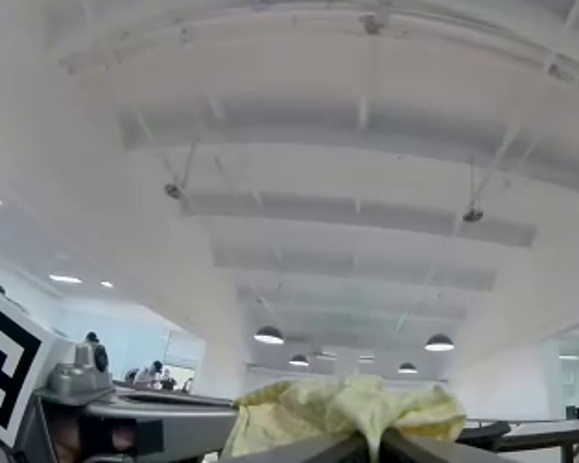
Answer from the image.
[request] Check which of point (489, 50) and point (314, 161) is farther from the camera. Answer in JSON.
[reply] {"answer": "point (314, 161)"}
[request] Need the camera-distance difference: point (242, 159) minus point (421, 87). Use meters. Answer in JSON.
[reply] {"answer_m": 1.46}
[request] What's the z-distance of point (264, 67) from the camera in meters? Answer in JSON.
[reply] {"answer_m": 2.69}
[request] Depth to point (367, 190), please. Use meters. Answer in JSON.
[reply] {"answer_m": 3.73}
[request] How far is point (242, 159) from point (391, 205) in meters? Answer in JSON.
[reply] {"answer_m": 2.12}
[request] How far into the scene is point (391, 205), counting from the camera in meters? Answer in JSON.
[reply] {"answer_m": 3.84}
